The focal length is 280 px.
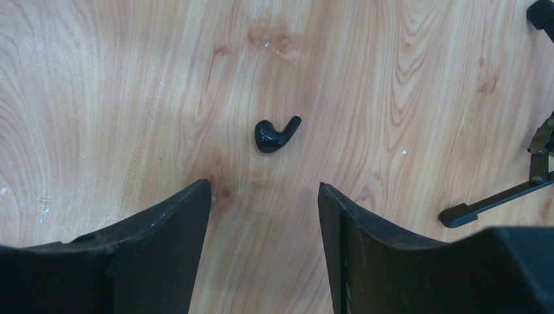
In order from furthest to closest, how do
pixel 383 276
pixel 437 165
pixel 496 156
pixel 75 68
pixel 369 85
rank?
pixel 496 156, pixel 437 165, pixel 369 85, pixel 75 68, pixel 383 276

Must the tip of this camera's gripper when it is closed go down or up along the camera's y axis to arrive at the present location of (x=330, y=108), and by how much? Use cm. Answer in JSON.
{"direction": "up", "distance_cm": 4.7}

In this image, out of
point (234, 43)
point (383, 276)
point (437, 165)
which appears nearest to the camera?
point (383, 276)

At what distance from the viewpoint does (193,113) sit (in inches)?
5.91

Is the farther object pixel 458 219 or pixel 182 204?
pixel 458 219

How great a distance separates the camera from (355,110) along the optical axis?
0.600 ft

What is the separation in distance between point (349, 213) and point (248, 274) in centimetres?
9.2

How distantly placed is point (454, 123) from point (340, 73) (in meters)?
0.10

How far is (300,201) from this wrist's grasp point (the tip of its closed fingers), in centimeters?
3.4

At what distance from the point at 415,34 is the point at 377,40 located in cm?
3.3

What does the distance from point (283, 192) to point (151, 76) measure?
96mm

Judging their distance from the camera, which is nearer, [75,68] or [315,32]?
[75,68]

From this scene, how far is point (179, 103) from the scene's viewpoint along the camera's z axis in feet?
0.48

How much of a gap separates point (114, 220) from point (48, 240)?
1.12 inches

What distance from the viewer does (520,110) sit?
0.776ft

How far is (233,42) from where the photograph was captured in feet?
0.51

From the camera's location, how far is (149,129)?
14.3 centimetres

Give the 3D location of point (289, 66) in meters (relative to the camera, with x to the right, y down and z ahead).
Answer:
(0.009, -0.053, 0.167)

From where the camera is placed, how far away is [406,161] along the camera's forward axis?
0.20 metres

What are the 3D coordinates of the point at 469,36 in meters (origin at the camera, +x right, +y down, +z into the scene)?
(0.151, -0.091, 0.214)

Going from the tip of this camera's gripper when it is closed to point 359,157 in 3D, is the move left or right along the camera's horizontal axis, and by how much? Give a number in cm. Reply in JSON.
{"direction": "right", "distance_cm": 6.2}

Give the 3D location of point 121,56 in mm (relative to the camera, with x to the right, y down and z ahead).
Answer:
(-76, -49, 138)

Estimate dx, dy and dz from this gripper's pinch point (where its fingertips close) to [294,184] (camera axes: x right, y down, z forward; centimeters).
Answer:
(1.9, 0.0, 2.2)

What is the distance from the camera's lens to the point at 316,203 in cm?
17.6

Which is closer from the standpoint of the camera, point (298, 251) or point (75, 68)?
point (75, 68)

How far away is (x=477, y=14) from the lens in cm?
21.6

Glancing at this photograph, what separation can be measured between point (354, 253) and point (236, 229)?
91 millimetres
